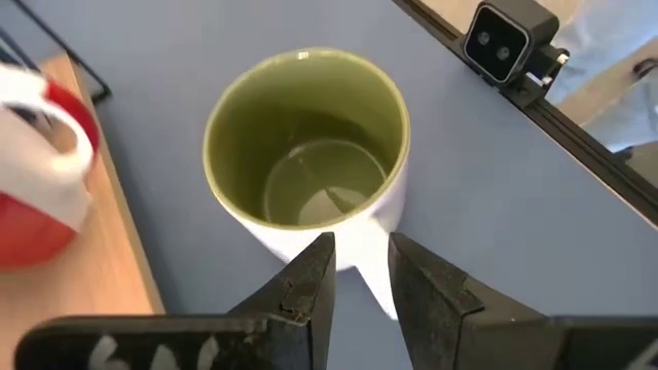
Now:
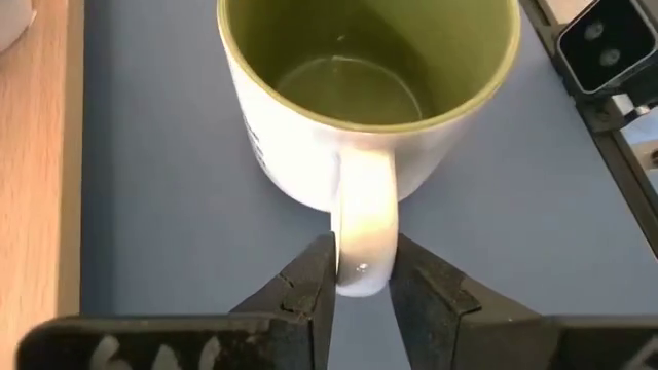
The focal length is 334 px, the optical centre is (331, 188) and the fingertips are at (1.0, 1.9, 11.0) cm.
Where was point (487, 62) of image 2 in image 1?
[394, 112]
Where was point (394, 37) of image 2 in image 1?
[328, 116]
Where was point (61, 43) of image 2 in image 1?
[113, 209]
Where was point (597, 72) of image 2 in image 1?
[501, 65]
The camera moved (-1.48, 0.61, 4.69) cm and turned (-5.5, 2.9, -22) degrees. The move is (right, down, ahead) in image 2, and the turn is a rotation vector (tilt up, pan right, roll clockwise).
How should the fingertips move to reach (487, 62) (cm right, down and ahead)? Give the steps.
In image 1: (394, 112)
Lens distortion: small
With the camera's turn undone = (394, 112) rotated by (5.5, -2.9, 22) degrees = (408, 106)
Parallax in x = 408 − 487 = -79 px
Pixels from centre = 408 − 331 = 77 px
Depth = (focal length × move right − pixels from centre × move ahead) ÷ parallax = (334 × (-1.48) − 77 × 4.69) ÷ (-79) = (-494.32 − 361.13) ÷ (-79) = -855.45 ÷ (-79) = 10.8 cm
Right of the camera = (x − centre x) × depth ÷ focal length = (487 − 331) × 10.8 ÷ 334 = 5.0 cm
Down from the camera = (y − centre y) × depth ÷ focal length = (62 − 188) × 10.8 ÷ 334 = -4.1 cm
Offset = (right, down, depth) − fingertips = (5.0, -4.1, 10.8) − (1.0, 1.9, 11.0) = (4.0, -6.0, -0.2) cm
Between the fingers? no
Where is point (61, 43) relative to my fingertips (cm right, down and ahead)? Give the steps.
In image 1: (113, 209)
Lens distortion: small
With the camera's turn undone = (113, 209) rotated by (5.5, -2.9, 22) degrees = (101, 87)
Parallax in y = 87 − 43 = 44 px
Pixels from centre = 87 − 188 = -101 px
Depth = (focal length × move down − pixels from centre × move ahead) ÷ parallax = (334 × 0.61 − (-101) × 4.69) ÷ 44 = (203.74 − (-473.69)) ÷ 44 = 677.43 ÷ 44 = 15.4 cm
Right of the camera ≈ -12.7 cm
Down from the camera ≈ -6.8 cm
Offset = (right, down, depth) − fingertips = (-12.7, -6.8, 15.4) − (1.0, 1.9, 11.0) = (-13.7, -8.7, 4.4) cm
Between the fingers? no
